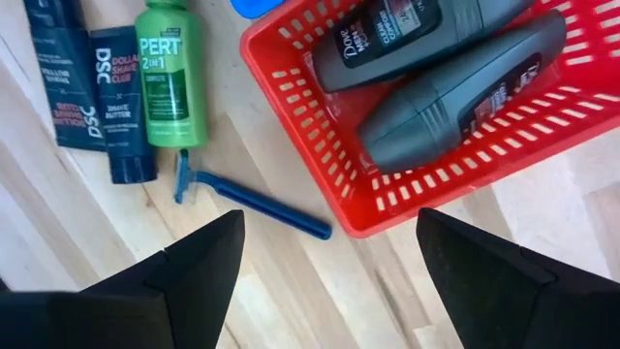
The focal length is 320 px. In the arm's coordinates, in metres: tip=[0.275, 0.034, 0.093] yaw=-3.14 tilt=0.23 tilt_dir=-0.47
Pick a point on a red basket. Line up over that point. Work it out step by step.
Red basket: pixel (556, 115)
Spot straight below the gripper: (354, 170)
Gap right in the image ≈ 0.093 m
Gap up in the image ≈ 0.035 m
Image right, in the arm's axes = (cos(yaw), sin(yaw)) = (cos(-3.14), sin(-3.14)) = (-1.000, -0.002)
Image up, in the arm's axes = (-sin(yaw), cos(yaw)) = (0.002, -1.000)
Move = gap right × image right + gap up × image up = 0.093 × (-1.000, -0.002) + 0.035 × (0.002, -1.000) = (-0.093, -0.035) m
Target = tip + move = (0.275, 0.034) + (-0.093, -0.035) = (0.182, -0.001) m
Length of the move = √((-0.093)² + (-0.035)²) = 0.099 m
Lined up to begin with (within 0.02 m)? 0.099 ≥ 0.02, so no
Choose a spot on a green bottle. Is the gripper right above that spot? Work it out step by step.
Green bottle: pixel (169, 32)
Spot straight below the gripper: (354, 170)
Gap right in the image ≈ -0.106 m
Gap up in the image ≈ 0.077 m
Image right, in the arm's axes = (cos(yaw), sin(yaw)) = (cos(-3.14), sin(-3.14)) = (-1.000, -0.002)
Image up, in the arm's axes = (-sin(yaw), cos(yaw)) = (0.002, -1.000)
Move = gap right × image right + gap up × image up = -0.106 × (-1.000, -0.002) + 0.077 × (0.002, -1.000) = (0.106, -0.077) m
Target = tip + move = (0.275, 0.034) + (0.106, -0.077) = (0.381, -0.043) m
Length of the move = √(0.106² + (-0.077)²) = 0.131 m
Lined up (within 0.02 m)? 0.131 ≥ 0.02, so no
